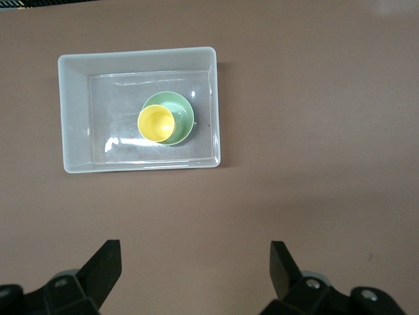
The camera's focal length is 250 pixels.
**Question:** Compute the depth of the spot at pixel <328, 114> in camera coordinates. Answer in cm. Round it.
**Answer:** Approximately 60 cm.

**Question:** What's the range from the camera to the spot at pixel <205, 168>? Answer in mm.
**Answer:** Approximately 606 mm.

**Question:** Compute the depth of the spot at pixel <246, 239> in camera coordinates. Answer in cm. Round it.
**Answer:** Approximately 61 cm.

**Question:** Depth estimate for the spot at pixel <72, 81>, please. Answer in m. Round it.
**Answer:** Approximately 0.54 m.

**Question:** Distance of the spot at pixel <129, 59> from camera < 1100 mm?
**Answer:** Yes.

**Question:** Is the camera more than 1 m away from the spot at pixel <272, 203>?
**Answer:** No.

